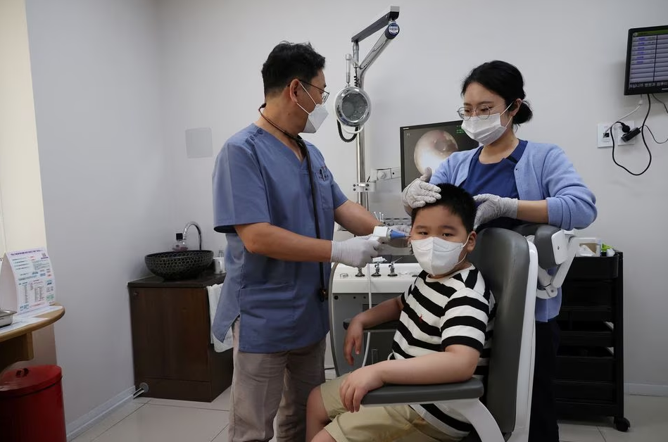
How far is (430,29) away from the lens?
244 cm

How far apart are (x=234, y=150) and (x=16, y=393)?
4.38ft

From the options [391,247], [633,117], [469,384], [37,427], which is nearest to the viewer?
[469,384]

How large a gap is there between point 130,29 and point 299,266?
219 centimetres

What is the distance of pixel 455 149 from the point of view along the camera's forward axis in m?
2.19

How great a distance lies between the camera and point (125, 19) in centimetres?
254

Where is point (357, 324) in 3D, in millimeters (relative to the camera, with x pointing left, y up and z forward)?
(-66, -293, 1191)

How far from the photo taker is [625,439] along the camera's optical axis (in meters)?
1.90

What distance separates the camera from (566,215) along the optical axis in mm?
1065

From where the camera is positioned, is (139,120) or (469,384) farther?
(139,120)

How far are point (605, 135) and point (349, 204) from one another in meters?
1.62

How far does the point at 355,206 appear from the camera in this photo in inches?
59.7

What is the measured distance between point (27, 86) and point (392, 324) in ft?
6.47

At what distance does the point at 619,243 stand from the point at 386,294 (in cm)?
140

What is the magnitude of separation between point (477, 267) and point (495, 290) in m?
0.13

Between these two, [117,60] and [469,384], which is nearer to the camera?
[469,384]

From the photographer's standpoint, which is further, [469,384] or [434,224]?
[434,224]

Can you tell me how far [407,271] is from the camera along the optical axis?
6.22 feet

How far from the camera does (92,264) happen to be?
2.24 m

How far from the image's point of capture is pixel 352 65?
235 cm

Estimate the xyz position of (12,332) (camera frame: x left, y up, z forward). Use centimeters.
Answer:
(111, -38, 145)

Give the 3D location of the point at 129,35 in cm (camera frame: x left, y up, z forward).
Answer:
(125, 114, 257)

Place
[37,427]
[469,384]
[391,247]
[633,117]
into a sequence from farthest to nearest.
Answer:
[633,117], [37,427], [391,247], [469,384]
